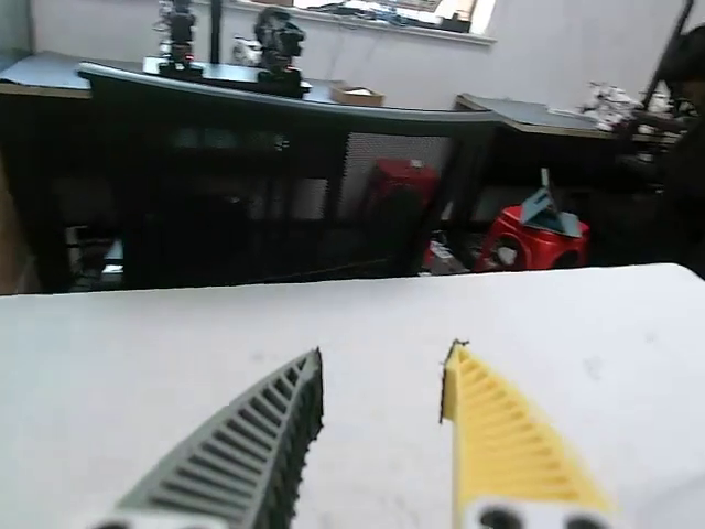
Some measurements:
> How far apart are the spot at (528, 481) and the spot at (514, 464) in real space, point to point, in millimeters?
5 mm
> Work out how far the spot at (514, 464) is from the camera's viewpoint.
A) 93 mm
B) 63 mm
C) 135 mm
A) 93 mm
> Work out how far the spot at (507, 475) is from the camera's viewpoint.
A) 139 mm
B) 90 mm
B) 90 mm
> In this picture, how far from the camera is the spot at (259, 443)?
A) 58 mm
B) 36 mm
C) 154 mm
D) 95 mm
D) 95 mm
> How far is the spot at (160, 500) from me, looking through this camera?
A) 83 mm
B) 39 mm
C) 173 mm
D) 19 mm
A) 83 mm
